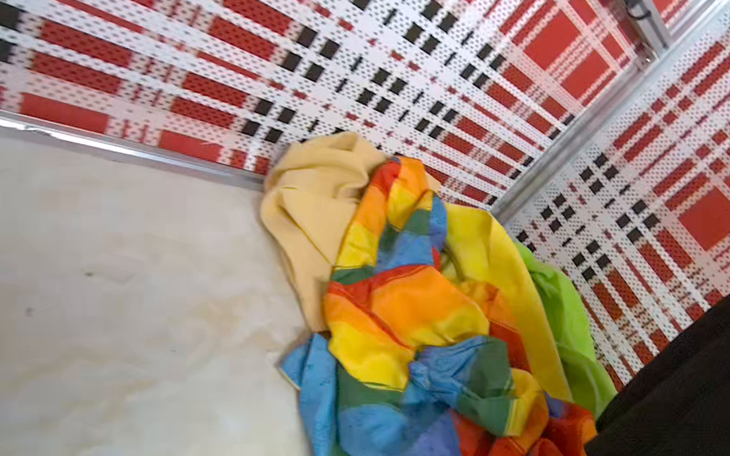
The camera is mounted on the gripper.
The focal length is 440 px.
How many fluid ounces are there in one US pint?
16 US fluid ounces
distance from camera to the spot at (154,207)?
~474 mm
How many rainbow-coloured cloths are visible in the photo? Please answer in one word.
One
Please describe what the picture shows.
Several crumpled, brightly coloured cloths lie on a pale surface beside patterned red, white and black panels, with a dark object at the lower right edge.
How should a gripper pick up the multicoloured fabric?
Pinch a raised fold and lift gently.
